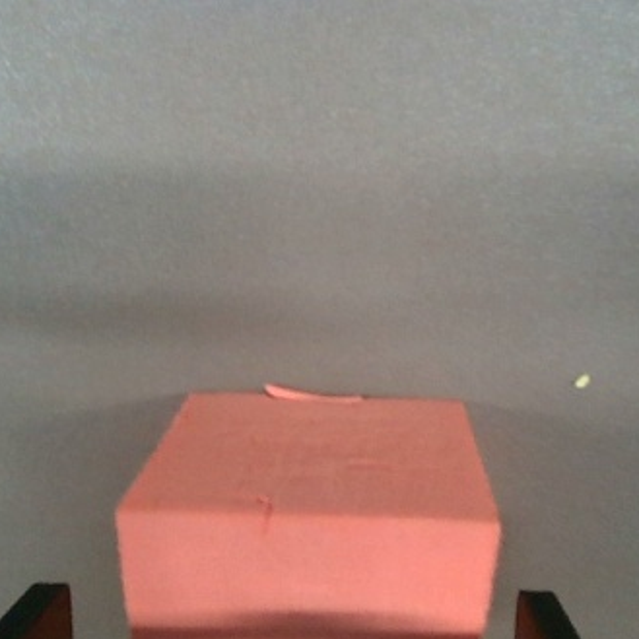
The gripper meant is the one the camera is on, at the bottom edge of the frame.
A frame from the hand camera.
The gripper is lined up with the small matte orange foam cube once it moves 6 millimeters right and 36 millimeters up.
